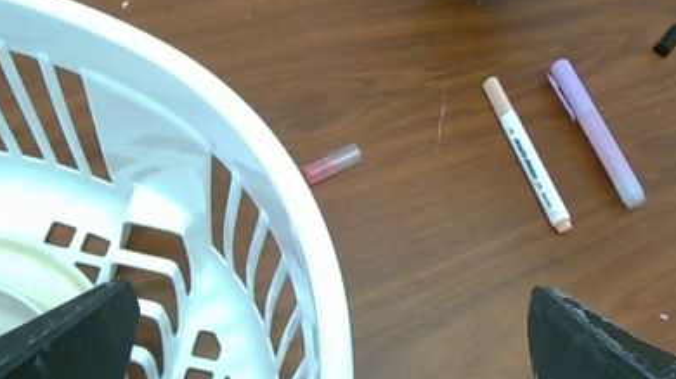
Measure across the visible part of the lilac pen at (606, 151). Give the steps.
Physical size ≈ 11.7 cm
Endpoints: (555, 64), (639, 205)
Apparent size = √((639 − 555)² + (205 − 64)²) = 164 px
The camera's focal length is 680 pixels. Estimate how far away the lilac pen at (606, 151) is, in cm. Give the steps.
Distance = focal length × physical size ÷ apparent size = 680 × 11.7 ÷ 164 = 48.5 cm
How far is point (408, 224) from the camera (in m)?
0.437
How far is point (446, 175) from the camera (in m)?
0.456
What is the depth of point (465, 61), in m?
0.501
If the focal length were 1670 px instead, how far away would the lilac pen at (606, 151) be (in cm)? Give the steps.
Distance = focal length × physical size ÷ apparent size = 1670 × 11.7 ÷ 164 = 119.1 cm
